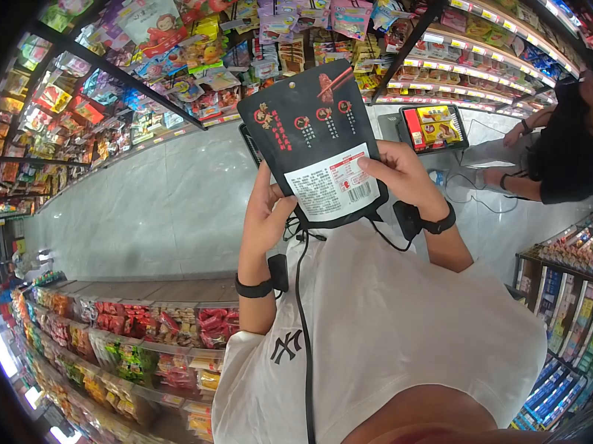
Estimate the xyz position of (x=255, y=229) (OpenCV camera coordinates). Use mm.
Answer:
(-57, 10, 315)

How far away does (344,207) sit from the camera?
12.40 inches

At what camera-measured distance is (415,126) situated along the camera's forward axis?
40.61 inches

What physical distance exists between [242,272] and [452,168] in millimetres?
1397

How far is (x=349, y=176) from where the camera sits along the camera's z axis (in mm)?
301

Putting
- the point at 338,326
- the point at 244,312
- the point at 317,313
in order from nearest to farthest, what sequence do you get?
the point at 338,326
the point at 317,313
the point at 244,312

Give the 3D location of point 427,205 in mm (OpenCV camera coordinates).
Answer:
(187, -24, 286)

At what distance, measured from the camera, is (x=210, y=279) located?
1508mm

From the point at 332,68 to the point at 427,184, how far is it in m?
0.20

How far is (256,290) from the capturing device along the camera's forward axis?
1.159ft

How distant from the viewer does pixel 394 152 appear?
0.28 meters

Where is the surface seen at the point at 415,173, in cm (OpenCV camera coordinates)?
(16.1, -6.7, 27.5)

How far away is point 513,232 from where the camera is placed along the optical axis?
3.769ft

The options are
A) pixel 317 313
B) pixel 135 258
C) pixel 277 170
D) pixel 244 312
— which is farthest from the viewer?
pixel 135 258

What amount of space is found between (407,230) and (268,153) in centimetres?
26.0

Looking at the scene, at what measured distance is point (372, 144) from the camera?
11.36 inches

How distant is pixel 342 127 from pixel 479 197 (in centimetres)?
151.9

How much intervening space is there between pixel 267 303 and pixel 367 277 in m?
0.17

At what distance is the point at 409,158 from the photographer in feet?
0.90

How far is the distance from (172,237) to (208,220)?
1.073 ft

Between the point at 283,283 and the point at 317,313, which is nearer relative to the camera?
the point at 317,313

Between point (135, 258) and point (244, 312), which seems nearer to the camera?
point (244, 312)

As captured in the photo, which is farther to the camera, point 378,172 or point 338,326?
point 378,172
